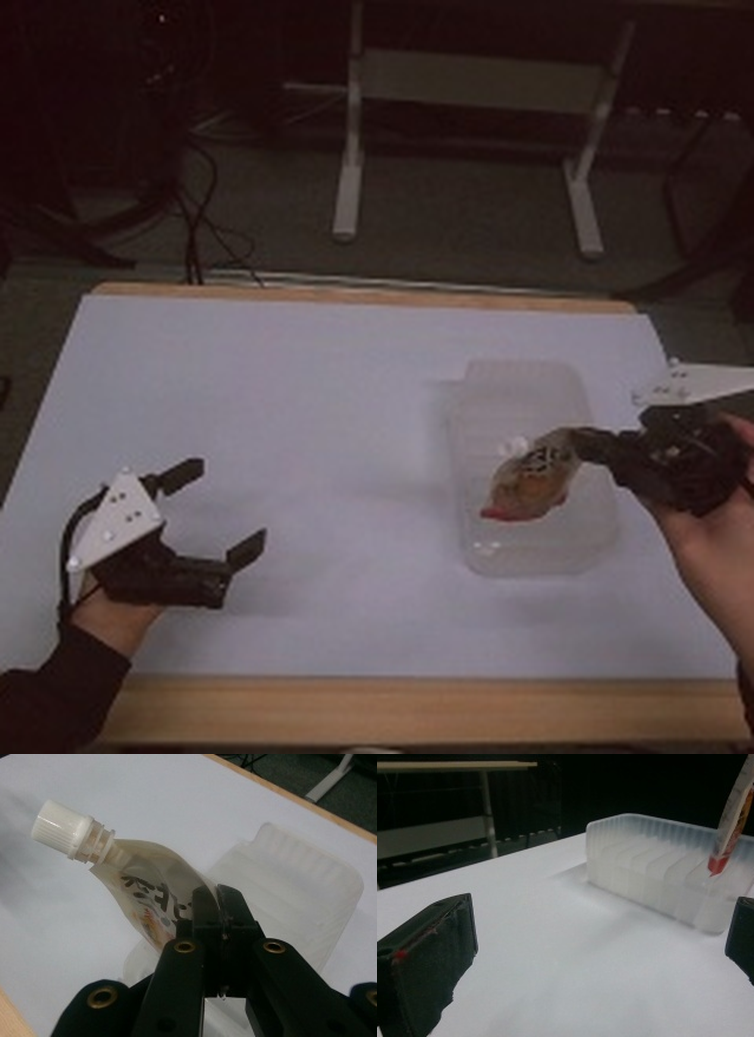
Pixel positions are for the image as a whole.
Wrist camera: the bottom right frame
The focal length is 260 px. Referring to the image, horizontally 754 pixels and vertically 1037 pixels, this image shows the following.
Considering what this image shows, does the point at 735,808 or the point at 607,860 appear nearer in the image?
the point at 735,808

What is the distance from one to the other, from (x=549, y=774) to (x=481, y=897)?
5.303ft

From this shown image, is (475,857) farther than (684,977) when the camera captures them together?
Yes

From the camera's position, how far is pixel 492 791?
7.561 ft

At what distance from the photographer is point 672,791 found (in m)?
1.004

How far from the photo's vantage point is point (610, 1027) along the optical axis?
0.203 meters

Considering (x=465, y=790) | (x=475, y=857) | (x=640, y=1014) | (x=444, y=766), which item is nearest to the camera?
(x=640, y=1014)

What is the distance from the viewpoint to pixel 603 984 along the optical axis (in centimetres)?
23.9

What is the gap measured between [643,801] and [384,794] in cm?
158.3

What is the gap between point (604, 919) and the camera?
1.086 ft

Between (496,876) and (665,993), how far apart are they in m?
0.317

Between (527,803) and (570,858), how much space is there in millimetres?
2276

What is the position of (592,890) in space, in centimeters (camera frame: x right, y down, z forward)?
(4.2, -0.8, 39.9)

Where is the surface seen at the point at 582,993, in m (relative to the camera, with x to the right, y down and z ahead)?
(0.016, 0.088, 0.232)

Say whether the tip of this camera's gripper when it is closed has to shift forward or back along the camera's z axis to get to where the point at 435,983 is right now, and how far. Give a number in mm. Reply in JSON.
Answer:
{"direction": "back", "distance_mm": 45}

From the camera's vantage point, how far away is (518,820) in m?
2.601

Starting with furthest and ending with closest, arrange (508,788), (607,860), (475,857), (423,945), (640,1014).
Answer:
(508,788), (475,857), (607,860), (640,1014), (423,945)

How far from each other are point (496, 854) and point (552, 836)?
3.100 ft

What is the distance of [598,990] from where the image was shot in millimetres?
234

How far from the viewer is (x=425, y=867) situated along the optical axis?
6.639 ft

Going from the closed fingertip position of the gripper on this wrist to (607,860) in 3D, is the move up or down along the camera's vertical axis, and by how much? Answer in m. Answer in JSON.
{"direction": "up", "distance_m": 0.057}

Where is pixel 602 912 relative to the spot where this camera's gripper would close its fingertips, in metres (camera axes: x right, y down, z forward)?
(0.036, 0.016, 0.233)

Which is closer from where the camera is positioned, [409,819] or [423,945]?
[423,945]

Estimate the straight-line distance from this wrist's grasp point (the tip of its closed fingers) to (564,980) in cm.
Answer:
15.1

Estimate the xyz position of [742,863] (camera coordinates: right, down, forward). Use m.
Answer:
(0.254, -0.045, 0.352)

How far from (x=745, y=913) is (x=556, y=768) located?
1827mm

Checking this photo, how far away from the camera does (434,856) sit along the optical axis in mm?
2183
